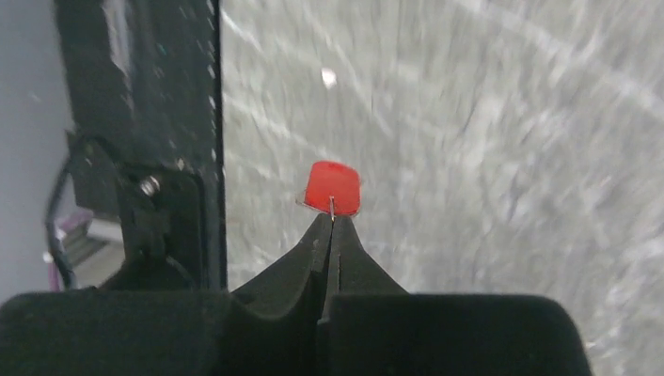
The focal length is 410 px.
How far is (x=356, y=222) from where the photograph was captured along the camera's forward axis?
0.965 ft

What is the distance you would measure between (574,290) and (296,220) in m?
0.201

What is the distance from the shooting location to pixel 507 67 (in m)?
0.229

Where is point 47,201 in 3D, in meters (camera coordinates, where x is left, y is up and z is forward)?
(0.239, -0.011, 0.352)

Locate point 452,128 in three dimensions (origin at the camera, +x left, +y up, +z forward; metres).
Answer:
(-0.076, 0.037, 0.251)

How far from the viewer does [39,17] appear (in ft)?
0.925

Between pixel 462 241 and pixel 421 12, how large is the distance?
0.500 feet

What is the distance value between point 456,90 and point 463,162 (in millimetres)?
46

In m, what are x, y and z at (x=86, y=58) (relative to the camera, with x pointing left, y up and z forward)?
(0.171, 0.090, 0.285)

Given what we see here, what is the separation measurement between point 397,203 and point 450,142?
56 mm

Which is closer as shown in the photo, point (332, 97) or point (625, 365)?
point (332, 97)

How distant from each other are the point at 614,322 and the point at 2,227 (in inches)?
20.02

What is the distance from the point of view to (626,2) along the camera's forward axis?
0.202 meters

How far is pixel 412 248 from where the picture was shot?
29.2 centimetres

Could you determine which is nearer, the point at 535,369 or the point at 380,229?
the point at 535,369

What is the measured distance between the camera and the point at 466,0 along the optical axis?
0.721 feet

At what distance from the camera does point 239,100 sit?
27.7 centimetres

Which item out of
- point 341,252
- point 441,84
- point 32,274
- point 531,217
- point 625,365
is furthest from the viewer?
point 32,274

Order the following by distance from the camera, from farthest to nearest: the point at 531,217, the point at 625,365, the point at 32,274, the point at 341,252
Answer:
the point at 32,274 → the point at 625,365 → the point at 531,217 → the point at 341,252

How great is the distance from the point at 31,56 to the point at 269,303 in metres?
0.327

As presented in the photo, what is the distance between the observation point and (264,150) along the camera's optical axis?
0.288m

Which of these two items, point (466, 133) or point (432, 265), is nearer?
point (466, 133)

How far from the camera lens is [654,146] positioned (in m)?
0.227
